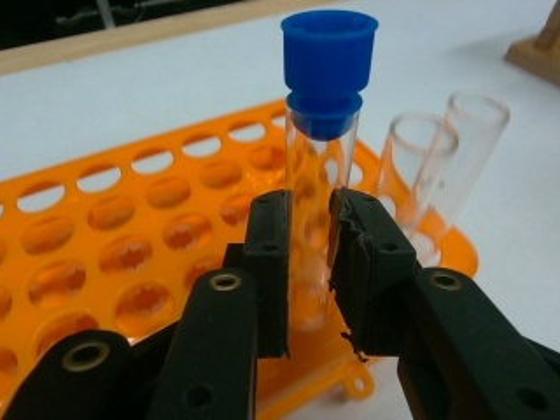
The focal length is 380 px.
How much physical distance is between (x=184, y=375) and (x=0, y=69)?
1.334ft

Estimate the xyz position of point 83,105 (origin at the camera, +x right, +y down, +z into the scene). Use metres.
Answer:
(-0.144, -0.076, 0.275)

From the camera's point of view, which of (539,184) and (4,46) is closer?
(539,184)

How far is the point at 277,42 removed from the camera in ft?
1.13

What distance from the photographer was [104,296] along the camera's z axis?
124 mm

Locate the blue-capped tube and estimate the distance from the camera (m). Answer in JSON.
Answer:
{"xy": [324, 175], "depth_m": 0.075}

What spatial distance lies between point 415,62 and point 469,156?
0.26 meters

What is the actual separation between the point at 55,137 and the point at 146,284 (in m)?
0.18

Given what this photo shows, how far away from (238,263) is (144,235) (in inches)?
2.85

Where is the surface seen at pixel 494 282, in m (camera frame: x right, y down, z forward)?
(0.102, 0.035, 0.181)

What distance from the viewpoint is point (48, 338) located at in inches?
4.61

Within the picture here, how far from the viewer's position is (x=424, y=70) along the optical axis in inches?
12.40

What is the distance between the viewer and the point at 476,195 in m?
0.22

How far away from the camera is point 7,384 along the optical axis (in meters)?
0.11

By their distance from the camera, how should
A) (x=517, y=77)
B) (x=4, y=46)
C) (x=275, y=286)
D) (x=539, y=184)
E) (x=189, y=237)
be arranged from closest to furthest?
(x=275, y=286) → (x=189, y=237) → (x=539, y=184) → (x=517, y=77) → (x=4, y=46)

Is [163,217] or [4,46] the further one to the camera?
[4,46]

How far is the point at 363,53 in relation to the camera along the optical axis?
6.3 centimetres

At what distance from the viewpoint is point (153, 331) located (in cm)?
11.9
